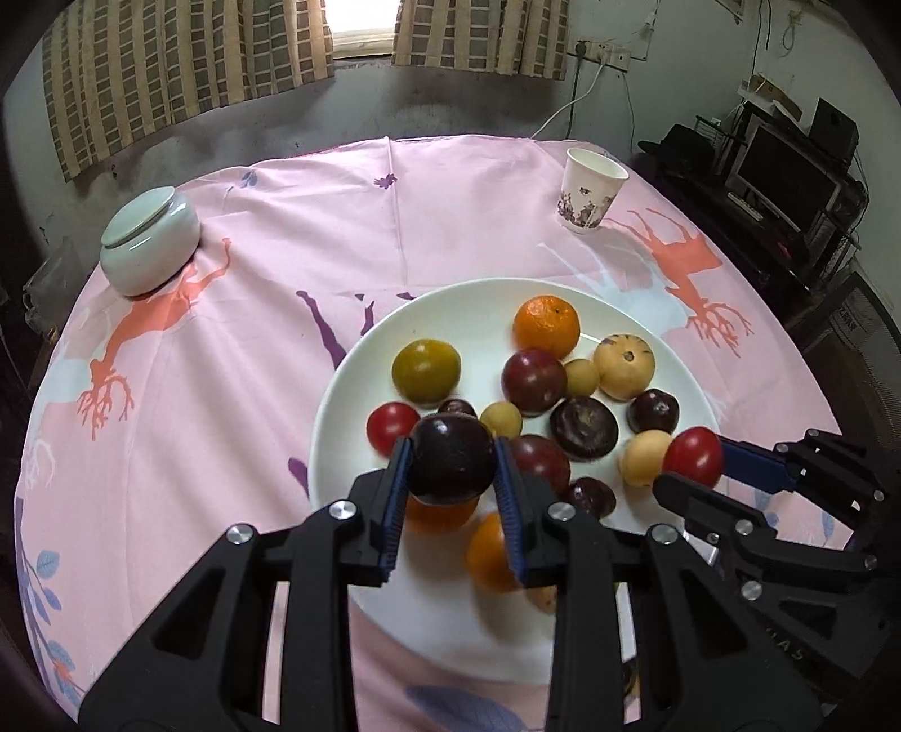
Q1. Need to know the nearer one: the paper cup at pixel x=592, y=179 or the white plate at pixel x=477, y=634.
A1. The white plate

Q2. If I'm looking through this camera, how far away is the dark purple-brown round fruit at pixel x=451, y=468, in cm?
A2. About 10.6 centimeters

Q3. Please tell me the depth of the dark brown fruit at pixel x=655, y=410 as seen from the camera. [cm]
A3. About 19.2 centimeters

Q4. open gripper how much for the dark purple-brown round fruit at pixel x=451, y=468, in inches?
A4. About 1.1 inches

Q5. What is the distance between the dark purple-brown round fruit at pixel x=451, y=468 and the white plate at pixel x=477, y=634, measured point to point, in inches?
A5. About 4.3 inches

